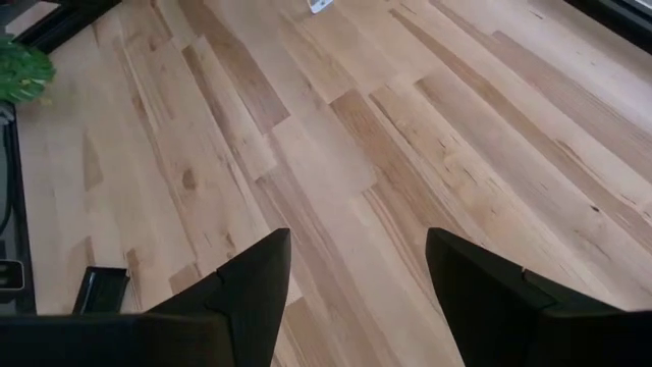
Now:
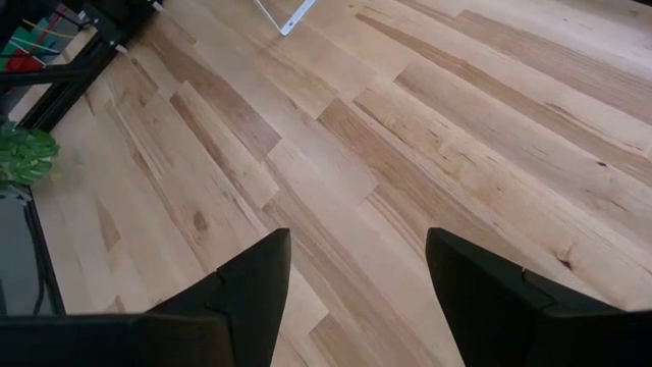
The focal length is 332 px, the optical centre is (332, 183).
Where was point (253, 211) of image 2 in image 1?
[245, 181]
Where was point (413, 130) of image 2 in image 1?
[422, 137]
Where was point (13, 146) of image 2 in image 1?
[6, 60]
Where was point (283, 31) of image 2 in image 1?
[314, 8]
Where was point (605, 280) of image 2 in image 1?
hidden
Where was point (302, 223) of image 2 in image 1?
[293, 204]
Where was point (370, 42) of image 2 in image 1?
[398, 40]
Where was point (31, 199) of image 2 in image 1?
[13, 119]
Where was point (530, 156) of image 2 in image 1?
[530, 187]
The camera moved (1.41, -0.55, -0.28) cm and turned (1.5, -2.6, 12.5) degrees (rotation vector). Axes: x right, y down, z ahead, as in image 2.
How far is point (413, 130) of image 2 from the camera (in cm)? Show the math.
Same point in image 1: (422, 137)
Lens distortion: small
With the camera's turn undone = (422, 137) rotated by (-1.5, 2.6, -12.5) degrees = (427, 125)
Shift in x = 427 - 413 = 14 px
Pixels from centre = 427 - 332 = 95 px
Depth = (focal length * move right - pixels from centre * move ahead) / shift = (332 * 1.41 - 95 * (-0.28)) / 14 = (468.12 - (-26.6)) / 14 = 494.72 / 14 = 35.3 cm
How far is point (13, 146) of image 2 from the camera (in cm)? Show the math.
Same point in image 1: (6, 60)
Lens distortion: small
With the camera's turn undone = (6, 60) rotated by (-1.5, 2.6, -12.5) degrees = (19, 143)
Shift in x = 19 - 13 = 6 px, too small to triangulate
Depth ≈ 53.1 cm
